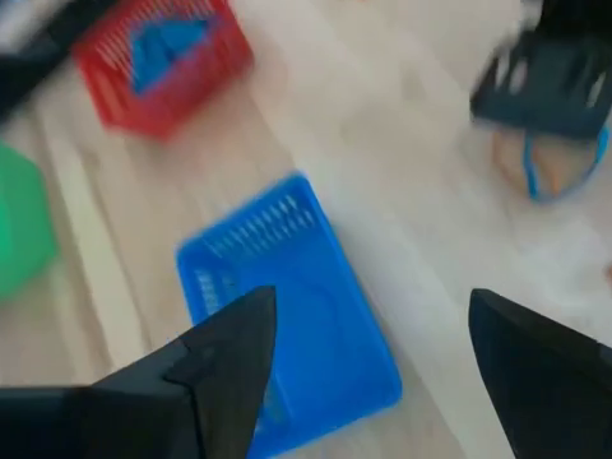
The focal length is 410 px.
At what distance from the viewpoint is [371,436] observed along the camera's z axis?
0.885ft

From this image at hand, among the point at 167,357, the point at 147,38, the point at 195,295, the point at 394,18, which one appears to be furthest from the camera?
the point at 147,38

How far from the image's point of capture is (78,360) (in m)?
0.401

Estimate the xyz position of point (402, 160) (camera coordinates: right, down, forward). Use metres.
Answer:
(0.072, -0.052, 0.305)

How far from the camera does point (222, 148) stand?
15.11 inches

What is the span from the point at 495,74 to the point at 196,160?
0.284 m

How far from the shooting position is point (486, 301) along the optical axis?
93 mm

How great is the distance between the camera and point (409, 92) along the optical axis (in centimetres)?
31.5

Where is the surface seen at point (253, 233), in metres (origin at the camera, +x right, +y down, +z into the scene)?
(-0.038, 0.003, 0.310)

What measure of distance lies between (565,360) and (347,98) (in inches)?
11.90

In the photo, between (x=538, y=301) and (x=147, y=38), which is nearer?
(x=538, y=301)

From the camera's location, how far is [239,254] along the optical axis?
1.072 ft

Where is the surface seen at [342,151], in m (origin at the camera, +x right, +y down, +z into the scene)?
(0.030, -0.062, 0.329)

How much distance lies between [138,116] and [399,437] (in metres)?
0.329

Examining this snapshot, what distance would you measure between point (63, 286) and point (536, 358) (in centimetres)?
46.1

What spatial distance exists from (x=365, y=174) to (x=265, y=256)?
102 millimetres

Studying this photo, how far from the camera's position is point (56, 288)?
436 mm

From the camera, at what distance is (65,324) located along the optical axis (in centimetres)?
41.9

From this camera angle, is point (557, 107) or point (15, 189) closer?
point (557, 107)

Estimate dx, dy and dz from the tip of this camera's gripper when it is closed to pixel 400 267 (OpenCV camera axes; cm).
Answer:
(4.8, 0.7, 17.9)

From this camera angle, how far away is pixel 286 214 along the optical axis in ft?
0.989

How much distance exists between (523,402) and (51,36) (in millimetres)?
600

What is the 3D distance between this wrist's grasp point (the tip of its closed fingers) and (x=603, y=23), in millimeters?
179

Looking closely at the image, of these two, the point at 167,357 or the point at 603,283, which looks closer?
the point at 167,357

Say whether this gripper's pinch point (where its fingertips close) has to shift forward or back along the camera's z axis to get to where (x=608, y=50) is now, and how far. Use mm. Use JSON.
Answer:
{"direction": "forward", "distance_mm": 61}

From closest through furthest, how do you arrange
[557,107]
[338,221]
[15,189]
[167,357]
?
[167,357], [557,107], [338,221], [15,189]

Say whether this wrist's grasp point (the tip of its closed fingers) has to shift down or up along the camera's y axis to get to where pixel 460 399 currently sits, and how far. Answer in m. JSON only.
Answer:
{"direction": "down", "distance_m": 0.088}
